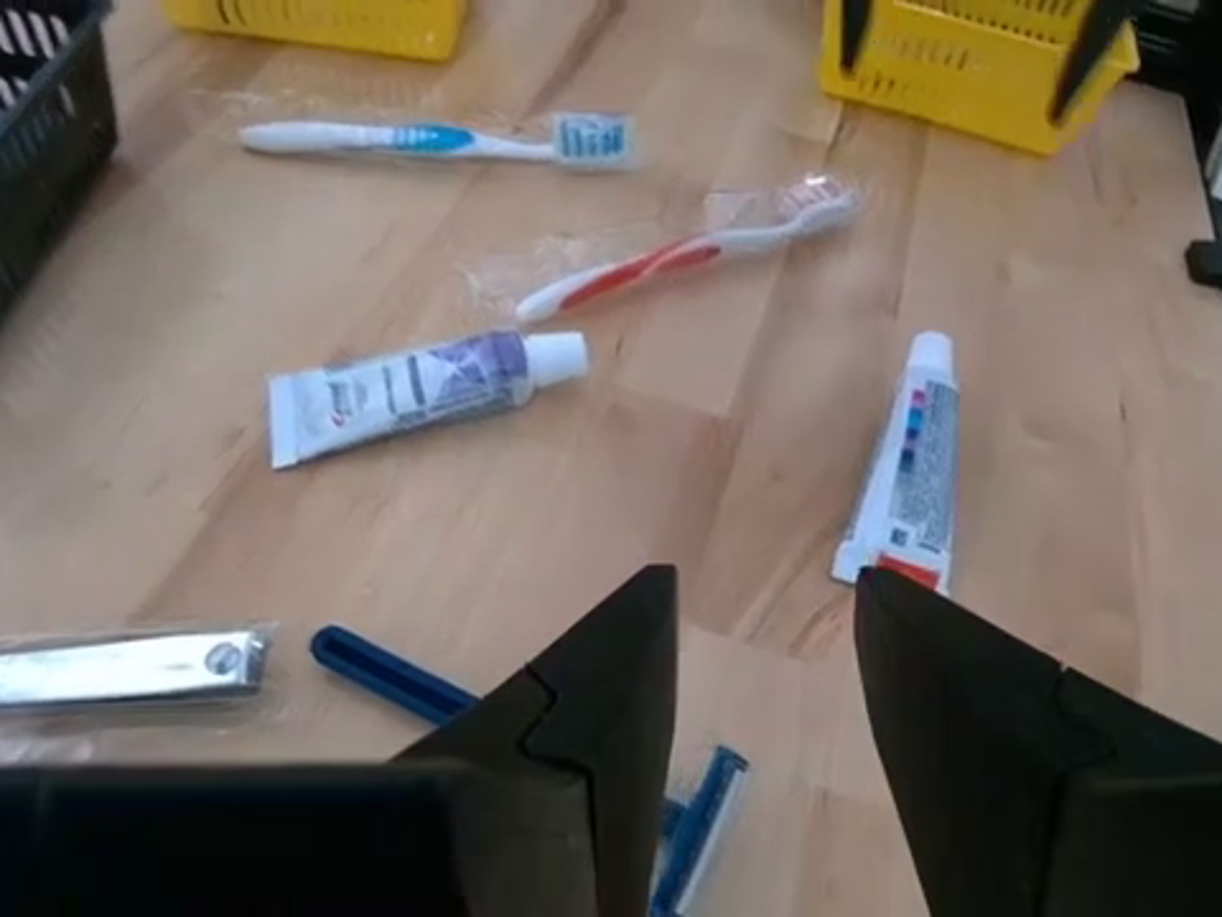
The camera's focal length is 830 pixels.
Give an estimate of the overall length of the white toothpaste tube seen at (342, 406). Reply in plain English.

End to end, the white toothpaste tube seen at (342, 406) spans about 10.0 cm.

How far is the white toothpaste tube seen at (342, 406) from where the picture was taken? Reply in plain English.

The white toothpaste tube seen at (342, 406) sits 25.4 cm from the camera.

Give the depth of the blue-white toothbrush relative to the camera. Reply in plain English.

The blue-white toothbrush has a depth from the camera of 34.7 cm.

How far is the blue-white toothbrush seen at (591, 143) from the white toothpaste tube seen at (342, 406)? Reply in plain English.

The distance from the blue-white toothbrush seen at (591, 143) to the white toothpaste tube seen at (342, 406) is 16.4 cm.

